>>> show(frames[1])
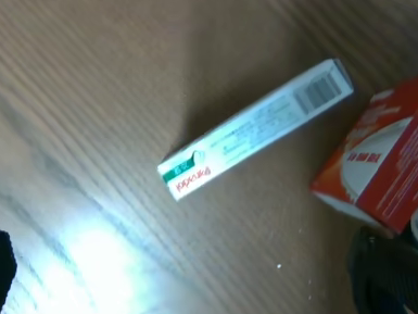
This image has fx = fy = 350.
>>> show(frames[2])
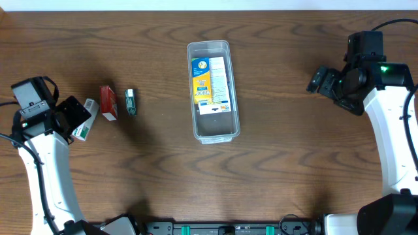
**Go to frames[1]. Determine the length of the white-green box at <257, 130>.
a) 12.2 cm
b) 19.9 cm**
a

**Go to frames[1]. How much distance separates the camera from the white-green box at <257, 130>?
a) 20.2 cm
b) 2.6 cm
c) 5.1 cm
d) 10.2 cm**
a

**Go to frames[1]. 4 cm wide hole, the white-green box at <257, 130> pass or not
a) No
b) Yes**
b

